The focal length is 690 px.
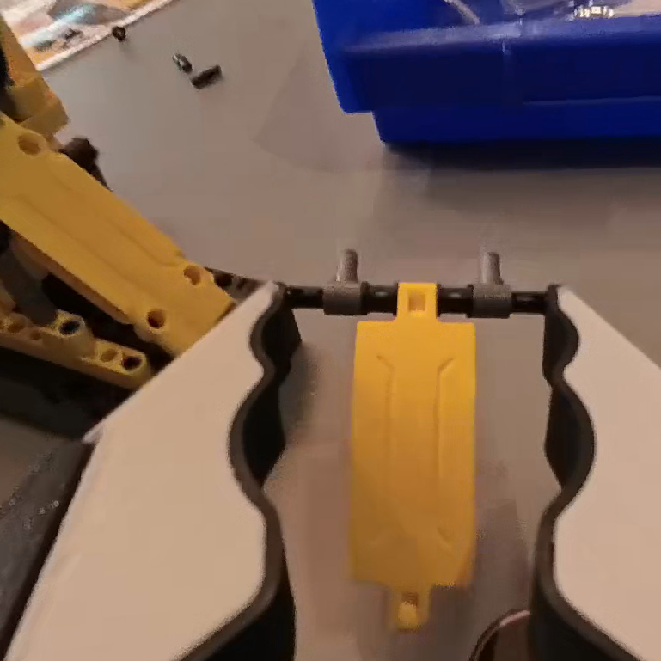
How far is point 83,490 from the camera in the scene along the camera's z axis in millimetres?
89

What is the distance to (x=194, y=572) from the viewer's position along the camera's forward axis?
0.249 ft

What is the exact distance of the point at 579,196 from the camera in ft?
0.81

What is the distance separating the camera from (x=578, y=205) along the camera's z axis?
0.798 ft

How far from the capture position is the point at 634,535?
0.07 m

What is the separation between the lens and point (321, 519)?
0.591 ft

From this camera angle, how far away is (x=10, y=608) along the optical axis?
7.4 cm

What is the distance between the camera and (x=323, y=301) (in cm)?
14.6
